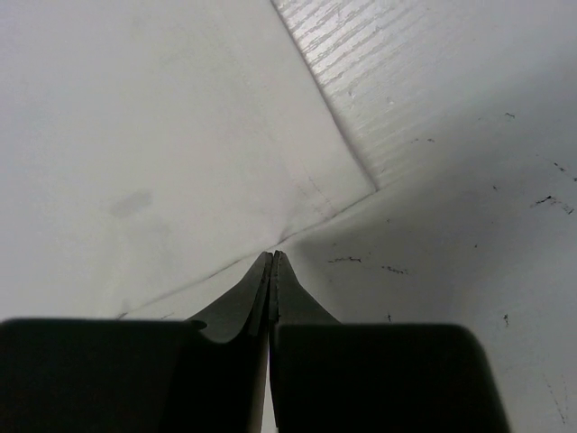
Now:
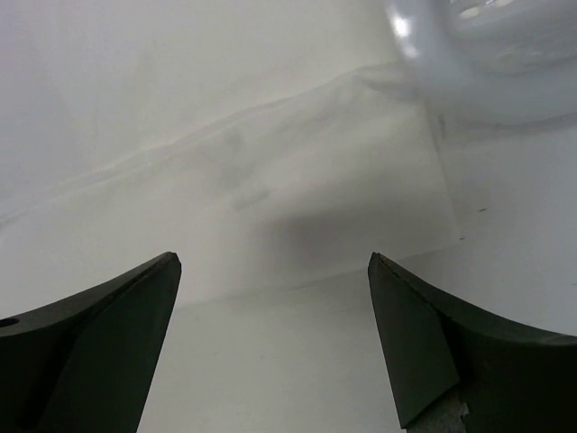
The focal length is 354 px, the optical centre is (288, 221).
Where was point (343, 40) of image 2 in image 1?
out of view
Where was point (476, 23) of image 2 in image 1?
out of view
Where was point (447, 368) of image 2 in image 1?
on the gripper
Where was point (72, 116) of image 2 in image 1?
out of view
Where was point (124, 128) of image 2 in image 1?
out of view
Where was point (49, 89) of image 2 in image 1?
out of view
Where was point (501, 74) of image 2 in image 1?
out of view
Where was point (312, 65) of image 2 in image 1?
out of view
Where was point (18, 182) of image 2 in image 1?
out of view
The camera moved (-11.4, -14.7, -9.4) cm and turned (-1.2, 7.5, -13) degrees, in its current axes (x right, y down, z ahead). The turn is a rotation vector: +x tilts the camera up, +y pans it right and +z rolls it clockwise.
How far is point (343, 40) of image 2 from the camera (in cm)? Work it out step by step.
Match in image 1: out of view, so can't triangulate
Estimated depth ≈ 19.7 cm
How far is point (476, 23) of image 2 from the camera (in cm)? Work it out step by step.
Match in image 1: out of view, so can't triangulate
Estimated depth ≈ 18.1 cm
